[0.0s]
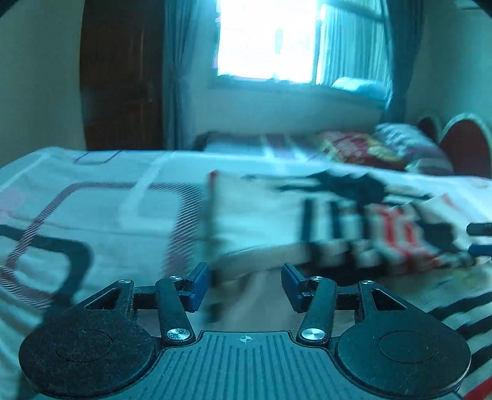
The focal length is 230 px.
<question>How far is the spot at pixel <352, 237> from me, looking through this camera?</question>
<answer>roughly 0.24m</answer>
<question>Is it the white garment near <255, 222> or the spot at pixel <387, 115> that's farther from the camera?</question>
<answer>the spot at pixel <387, 115></answer>
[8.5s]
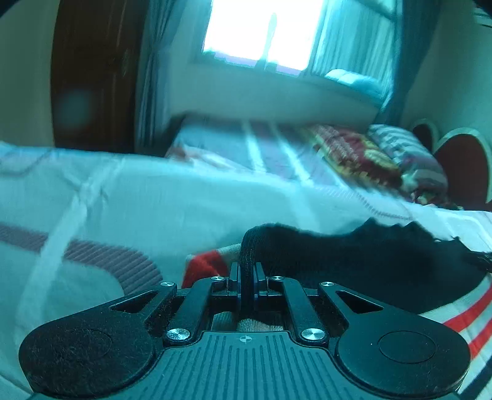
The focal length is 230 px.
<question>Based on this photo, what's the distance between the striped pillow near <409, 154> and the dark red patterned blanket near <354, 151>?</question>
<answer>roughly 0.49m</answer>
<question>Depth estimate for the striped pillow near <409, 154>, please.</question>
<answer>roughly 1.21m</answer>
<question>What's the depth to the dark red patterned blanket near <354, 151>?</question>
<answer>roughly 1.15m</answer>
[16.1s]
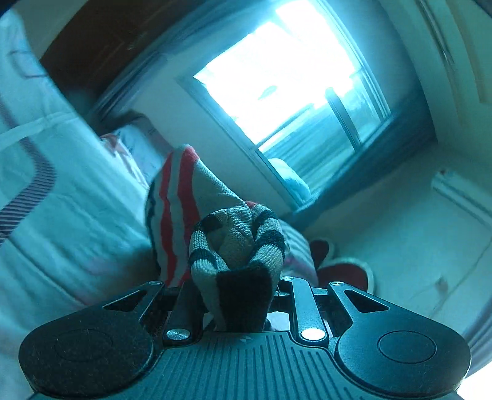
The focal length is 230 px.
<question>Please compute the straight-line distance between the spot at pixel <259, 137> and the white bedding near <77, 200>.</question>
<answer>roughly 1.84m</answer>
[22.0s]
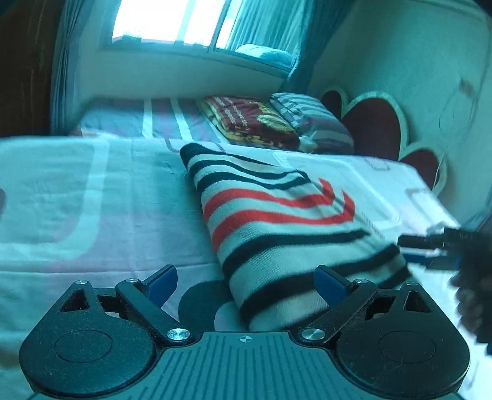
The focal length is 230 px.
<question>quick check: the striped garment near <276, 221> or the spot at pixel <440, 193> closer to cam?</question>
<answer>the striped garment near <276, 221></answer>
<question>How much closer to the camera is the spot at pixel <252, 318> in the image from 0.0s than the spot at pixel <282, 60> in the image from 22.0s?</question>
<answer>1.71m</answer>
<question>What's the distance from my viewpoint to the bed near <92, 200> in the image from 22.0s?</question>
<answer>roughly 0.26m</answer>
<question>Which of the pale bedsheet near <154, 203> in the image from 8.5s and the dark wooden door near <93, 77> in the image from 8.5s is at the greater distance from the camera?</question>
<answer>the dark wooden door</answer>
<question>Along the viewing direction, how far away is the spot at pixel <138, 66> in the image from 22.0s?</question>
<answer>roughly 1.28m</answer>
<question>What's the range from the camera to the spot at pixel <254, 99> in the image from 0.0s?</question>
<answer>roughly 1.66m</answer>
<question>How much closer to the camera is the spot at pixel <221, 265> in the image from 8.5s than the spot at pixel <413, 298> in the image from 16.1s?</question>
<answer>1.17m</answer>
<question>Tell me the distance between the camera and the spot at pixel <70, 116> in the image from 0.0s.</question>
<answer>roughly 1.40m</answer>
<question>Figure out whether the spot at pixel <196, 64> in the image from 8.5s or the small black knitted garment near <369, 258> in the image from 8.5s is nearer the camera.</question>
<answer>the small black knitted garment near <369, 258> in the image from 8.5s</answer>
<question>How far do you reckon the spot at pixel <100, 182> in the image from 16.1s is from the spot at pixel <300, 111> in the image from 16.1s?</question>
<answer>roughly 1.89m</answer>
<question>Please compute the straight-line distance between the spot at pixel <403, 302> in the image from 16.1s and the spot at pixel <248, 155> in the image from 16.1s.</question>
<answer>roughly 1.73m</answer>
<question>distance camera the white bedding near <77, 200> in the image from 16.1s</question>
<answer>roughly 0.23m</answer>
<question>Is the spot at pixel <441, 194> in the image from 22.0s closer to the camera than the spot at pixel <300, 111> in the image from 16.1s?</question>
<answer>yep</answer>
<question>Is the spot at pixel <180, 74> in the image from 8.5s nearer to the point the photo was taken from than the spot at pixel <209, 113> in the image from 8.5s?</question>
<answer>yep</answer>
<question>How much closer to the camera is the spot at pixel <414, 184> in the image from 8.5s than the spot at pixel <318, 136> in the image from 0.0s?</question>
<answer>0.45m</answer>
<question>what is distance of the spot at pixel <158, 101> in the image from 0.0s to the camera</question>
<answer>roughly 1.53m</answer>
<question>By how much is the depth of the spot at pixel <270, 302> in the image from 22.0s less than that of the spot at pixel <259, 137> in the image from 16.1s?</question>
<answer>1.75m</answer>
